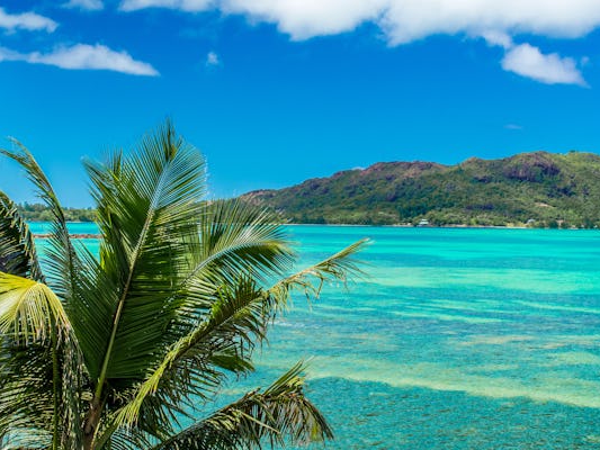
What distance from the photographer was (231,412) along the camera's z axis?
668cm

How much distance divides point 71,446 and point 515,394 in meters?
13.0

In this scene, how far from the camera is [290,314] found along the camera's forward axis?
30.8m

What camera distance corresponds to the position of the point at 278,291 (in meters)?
6.75

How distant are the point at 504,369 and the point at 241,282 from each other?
15324 mm

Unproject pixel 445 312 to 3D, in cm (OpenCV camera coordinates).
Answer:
(608, 365, 3199)

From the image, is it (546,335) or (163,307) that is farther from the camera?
(546,335)

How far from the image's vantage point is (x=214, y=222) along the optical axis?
6794 mm

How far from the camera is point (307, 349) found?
75.9 ft

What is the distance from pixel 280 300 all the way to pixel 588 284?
145 ft

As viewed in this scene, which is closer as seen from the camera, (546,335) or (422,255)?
(546,335)

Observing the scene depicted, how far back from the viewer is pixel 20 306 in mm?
4871

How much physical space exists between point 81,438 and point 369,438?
8595mm

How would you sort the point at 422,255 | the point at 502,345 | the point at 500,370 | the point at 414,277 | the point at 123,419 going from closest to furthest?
the point at 123,419 < the point at 500,370 < the point at 502,345 < the point at 414,277 < the point at 422,255

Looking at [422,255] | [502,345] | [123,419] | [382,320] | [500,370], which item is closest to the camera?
[123,419]

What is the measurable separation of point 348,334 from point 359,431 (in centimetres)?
1146

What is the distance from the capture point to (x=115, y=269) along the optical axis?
253 inches

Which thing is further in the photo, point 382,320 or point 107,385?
point 382,320

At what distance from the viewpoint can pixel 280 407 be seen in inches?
259

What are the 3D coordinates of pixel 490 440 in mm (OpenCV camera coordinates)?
(3470, 3931, 13937)

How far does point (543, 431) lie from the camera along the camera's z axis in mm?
14492

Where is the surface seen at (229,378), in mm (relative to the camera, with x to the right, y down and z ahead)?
(-1653, 3591, 17902)

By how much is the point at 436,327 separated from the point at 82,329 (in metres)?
22.4
